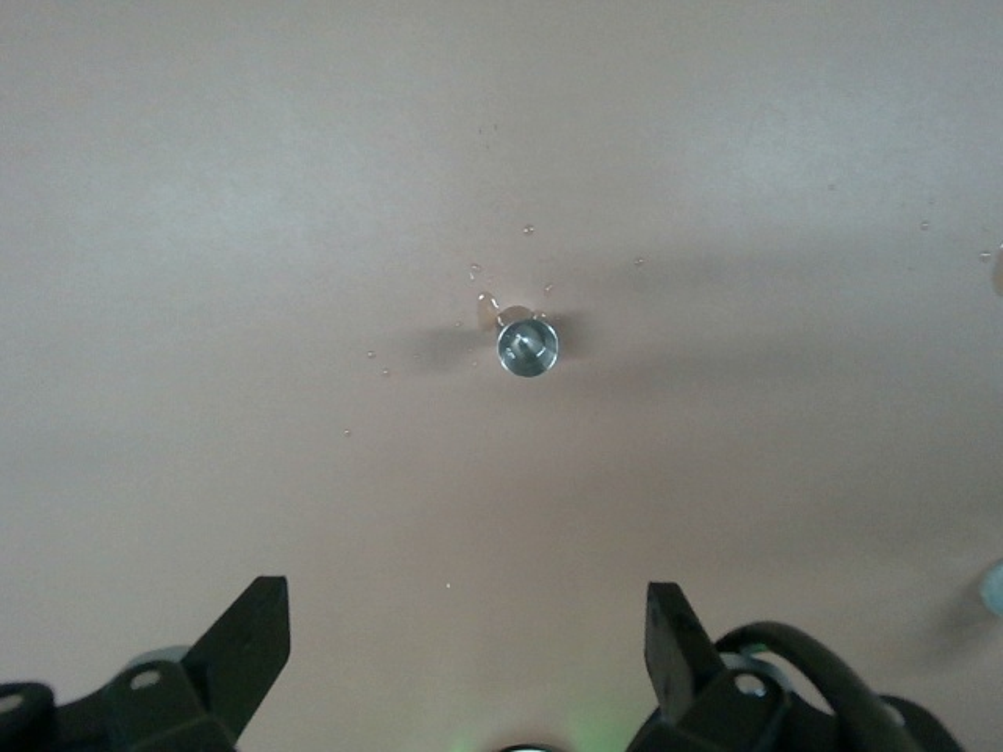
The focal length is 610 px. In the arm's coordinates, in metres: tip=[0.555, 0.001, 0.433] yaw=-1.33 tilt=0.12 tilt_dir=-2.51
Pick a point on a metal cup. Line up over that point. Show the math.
Metal cup: at (527, 347)
Spot straight below the gripper: (474, 355)
Error right in the picture ≈ 0.043 m
Error up in the picture ≈ 0.023 m
Picture right, in the arm's axes = (cos(yaw), sin(yaw)) = (cos(-1.33), sin(-1.33)) = (0.238, -0.971)
Picture up, in the arm's axes = (-sin(yaw), cos(yaw)) = (0.971, 0.238)
Move = error right * picture right + error up * picture up = 0.043 * (0.238, -0.971) + 0.023 * (0.971, 0.238) = (0.033, -0.036) m
Target = tip + move = (0.555, 0.001) + (0.033, -0.036) = (0.588, -0.035) m
Distance to move = sqrt(0.033^2 + (-0.036)^2) = 0.049 m
Already lined up (within 0.02 m)? 0.049 >= 0.02, so no
